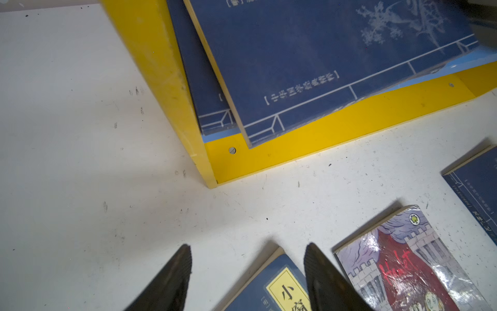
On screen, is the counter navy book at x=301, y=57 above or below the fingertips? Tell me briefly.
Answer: In the camera image, the counter navy book at x=301, y=57 is above the fingertips.
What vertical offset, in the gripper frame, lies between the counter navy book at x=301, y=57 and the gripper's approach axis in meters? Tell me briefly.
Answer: 0.088 m up relative to the gripper axis.
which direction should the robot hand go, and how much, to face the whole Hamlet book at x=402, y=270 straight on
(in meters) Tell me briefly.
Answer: Just 0.190 m right and 0.127 m down.
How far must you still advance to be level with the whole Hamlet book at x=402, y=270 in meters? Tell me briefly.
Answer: About 0.065 m, forward only.
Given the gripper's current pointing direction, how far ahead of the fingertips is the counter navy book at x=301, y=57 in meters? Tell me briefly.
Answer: Roughly 0.048 m.
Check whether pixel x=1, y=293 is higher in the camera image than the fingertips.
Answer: No.
